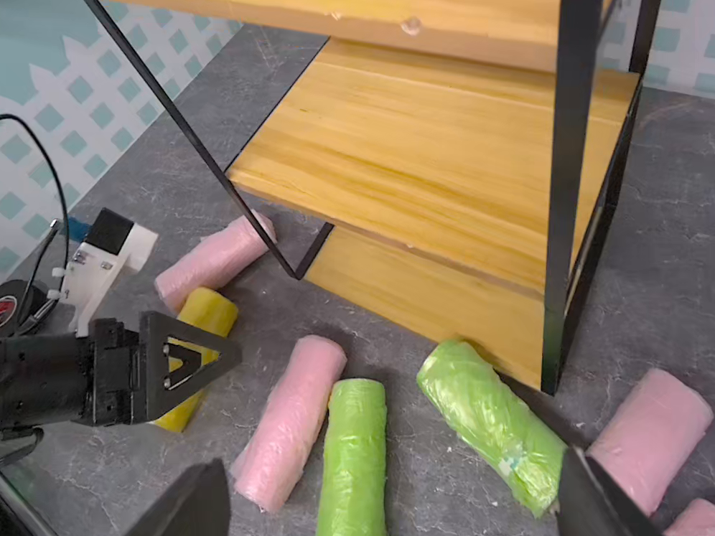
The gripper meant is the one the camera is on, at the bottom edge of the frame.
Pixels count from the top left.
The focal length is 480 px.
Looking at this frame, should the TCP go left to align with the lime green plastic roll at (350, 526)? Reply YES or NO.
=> YES.
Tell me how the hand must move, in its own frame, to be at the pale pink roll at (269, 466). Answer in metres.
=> 0.100 m to the left; 0.260 m down; 0.215 m forward.
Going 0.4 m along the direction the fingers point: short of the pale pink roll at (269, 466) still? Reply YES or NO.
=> NO.
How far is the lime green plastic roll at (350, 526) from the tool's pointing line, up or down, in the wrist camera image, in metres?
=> 0.267 m down.
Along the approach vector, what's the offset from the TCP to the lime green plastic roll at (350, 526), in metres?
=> 0.172 m.
